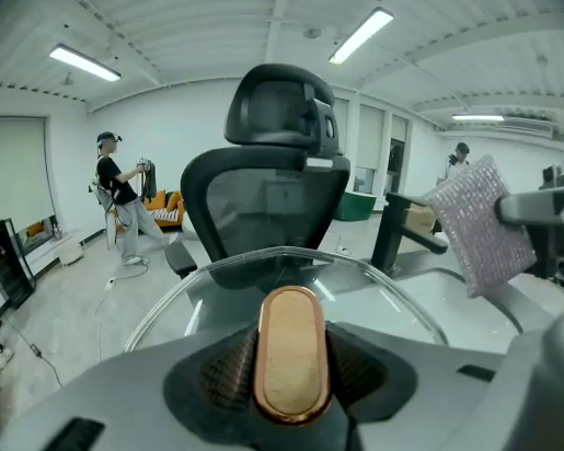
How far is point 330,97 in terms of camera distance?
0.381m

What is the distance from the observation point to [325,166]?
365 millimetres

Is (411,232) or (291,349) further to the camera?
(411,232)

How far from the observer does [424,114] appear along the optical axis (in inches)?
114.40

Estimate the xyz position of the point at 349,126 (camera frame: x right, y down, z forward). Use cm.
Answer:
(145.9, -221.6, 322.7)

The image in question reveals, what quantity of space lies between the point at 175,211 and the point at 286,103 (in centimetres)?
299.1

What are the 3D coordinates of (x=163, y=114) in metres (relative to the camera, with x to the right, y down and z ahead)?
(-2.272, -2.177, 2.526)

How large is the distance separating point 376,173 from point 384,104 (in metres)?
1.708

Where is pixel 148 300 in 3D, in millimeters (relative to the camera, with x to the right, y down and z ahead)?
(-1250, 664, 1208)

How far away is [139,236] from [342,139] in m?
4.502

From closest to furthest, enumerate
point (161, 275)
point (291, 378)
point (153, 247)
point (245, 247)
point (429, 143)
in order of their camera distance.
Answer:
point (291, 378) → point (245, 247) → point (161, 275) → point (153, 247) → point (429, 143)

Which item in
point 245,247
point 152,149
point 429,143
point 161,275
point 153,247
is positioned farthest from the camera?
point 429,143

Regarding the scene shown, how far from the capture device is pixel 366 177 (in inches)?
146.80

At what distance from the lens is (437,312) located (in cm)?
21.5

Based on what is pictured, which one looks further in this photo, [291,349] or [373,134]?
[373,134]

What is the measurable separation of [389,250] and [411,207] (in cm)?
10.6

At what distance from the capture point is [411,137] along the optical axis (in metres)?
3.278

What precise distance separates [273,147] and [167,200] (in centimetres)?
344.8

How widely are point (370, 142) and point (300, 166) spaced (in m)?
4.165

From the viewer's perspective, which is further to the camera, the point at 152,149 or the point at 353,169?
the point at 353,169

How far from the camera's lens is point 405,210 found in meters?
0.293

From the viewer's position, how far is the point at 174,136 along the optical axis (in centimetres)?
271.0

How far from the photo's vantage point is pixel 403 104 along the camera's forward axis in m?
2.915
